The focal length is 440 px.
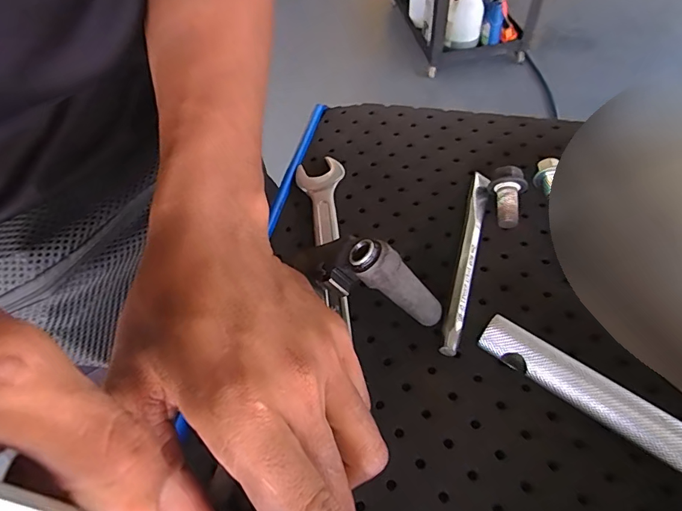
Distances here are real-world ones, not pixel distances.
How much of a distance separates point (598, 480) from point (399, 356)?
101 mm

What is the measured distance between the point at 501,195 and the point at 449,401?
0.437ft

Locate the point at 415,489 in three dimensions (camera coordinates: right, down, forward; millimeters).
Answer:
(33, 104, 195)

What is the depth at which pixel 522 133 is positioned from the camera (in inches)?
12.87

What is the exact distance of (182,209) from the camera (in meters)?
0.200

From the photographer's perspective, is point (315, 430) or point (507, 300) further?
point (507, 300)

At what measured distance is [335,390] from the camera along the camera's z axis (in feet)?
0.581

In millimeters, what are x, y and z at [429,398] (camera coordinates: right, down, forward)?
(44, 71, 219)

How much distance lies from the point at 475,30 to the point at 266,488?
2.126 meters

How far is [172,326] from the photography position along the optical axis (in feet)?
0.537

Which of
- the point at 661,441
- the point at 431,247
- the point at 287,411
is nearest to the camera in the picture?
the point at 287,411

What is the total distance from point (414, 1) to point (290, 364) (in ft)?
7.551

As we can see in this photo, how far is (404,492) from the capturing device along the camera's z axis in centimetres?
19.5

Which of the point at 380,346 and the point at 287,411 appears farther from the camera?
the point at 380,346

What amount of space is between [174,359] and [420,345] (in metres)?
0.129

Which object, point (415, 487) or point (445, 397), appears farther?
point (445, 397)

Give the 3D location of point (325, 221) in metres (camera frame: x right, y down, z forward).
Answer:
(-0.010, -0.022, 0.285)

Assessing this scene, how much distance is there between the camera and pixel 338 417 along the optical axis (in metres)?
0.174

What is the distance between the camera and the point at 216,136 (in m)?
0.225

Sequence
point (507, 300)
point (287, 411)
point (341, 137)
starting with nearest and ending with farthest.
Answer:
1. point (287, 411)
2. point (507, 300)
3. point (341, 137)

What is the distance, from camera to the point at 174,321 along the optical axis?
0.165 meters

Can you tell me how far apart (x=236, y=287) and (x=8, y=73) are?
14.7cm

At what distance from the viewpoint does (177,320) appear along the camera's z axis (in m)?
0.164
